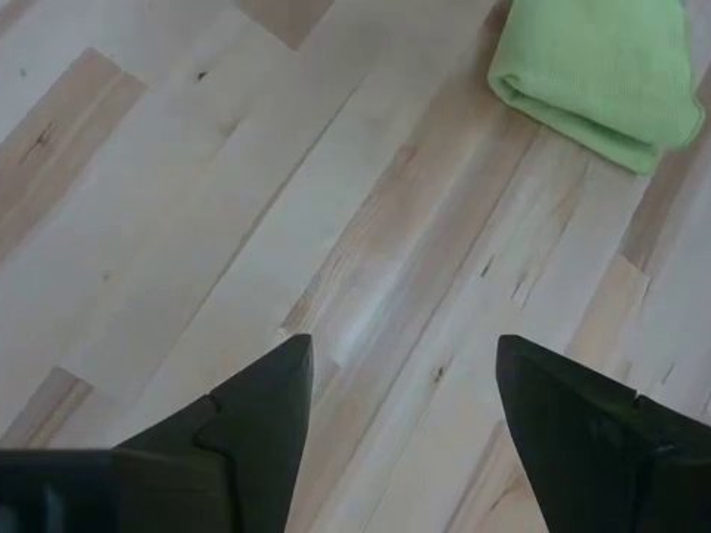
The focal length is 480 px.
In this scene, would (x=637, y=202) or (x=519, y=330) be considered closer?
(x=519, y=330)

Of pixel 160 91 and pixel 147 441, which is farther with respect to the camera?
pixel 160 91

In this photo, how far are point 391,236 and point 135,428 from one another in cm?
18.3

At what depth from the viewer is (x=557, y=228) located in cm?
33.5

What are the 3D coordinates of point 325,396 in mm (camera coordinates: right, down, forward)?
(-18, 77, 283)

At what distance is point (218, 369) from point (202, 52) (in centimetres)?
18.5

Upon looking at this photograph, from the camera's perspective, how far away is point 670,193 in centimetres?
36.4

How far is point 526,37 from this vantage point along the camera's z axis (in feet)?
1.071

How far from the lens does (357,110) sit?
0.999 ft

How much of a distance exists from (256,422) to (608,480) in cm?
5.0

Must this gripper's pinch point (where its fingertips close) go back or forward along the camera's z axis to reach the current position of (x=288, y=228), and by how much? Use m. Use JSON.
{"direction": "forward", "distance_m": 0.178}

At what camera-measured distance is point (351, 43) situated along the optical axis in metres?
0.307

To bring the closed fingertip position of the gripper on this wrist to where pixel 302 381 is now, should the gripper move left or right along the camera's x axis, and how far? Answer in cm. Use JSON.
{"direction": "left", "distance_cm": 2.2}

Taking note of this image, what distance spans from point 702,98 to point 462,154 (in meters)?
0.226

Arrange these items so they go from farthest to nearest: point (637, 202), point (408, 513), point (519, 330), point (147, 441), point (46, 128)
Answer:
point (637, 202)
point (519, 330)
point (408, 513)
point (46, 128)
point (147, 441)

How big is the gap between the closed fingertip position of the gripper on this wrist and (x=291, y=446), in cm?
3.6

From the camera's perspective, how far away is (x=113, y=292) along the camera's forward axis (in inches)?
10.21

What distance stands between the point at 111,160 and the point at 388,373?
20.2cm

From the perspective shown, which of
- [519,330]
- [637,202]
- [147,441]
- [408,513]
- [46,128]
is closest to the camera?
[147,441]

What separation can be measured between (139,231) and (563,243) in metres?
0.275

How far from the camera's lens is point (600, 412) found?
2.65 inches

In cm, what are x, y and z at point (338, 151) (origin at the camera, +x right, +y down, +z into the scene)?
(-1.1, -7.1, 29.9)

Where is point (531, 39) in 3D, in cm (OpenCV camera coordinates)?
(12.1, -15.7, 32.7)

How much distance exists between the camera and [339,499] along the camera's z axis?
0.280 meters

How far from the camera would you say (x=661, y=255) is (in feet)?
1.170

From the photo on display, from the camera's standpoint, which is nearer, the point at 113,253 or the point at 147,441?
the point at 147,441

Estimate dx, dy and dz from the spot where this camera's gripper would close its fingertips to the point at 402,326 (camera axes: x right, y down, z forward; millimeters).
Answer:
(17, 18, 191)
